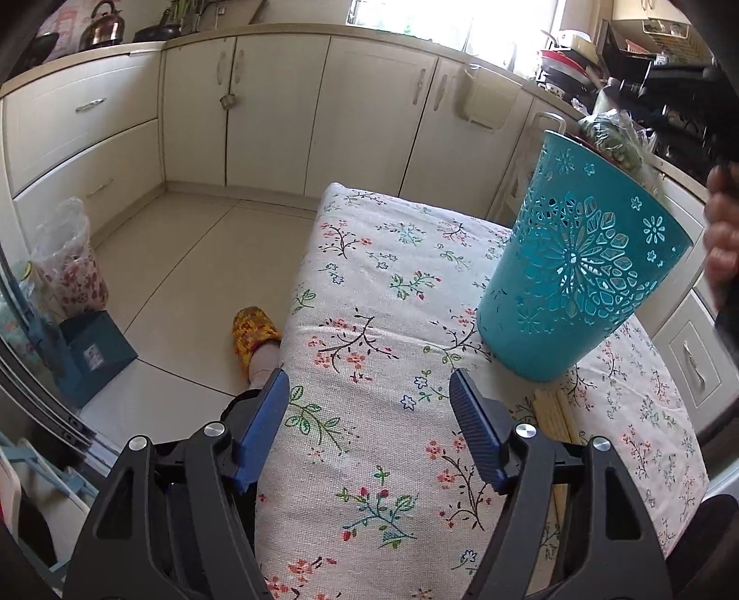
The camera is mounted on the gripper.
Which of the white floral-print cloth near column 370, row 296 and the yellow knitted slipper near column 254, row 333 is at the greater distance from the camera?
The yellow knitted slipper is the farther one.

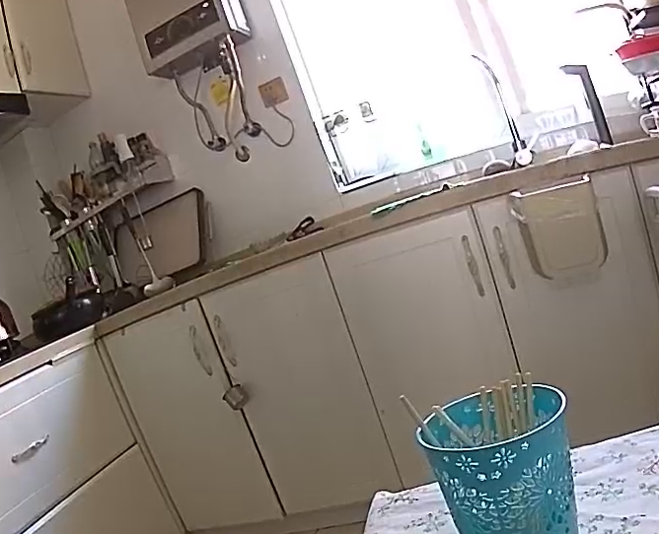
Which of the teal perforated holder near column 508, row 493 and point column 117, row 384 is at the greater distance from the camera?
Point column 117, row 384 is the farther one.

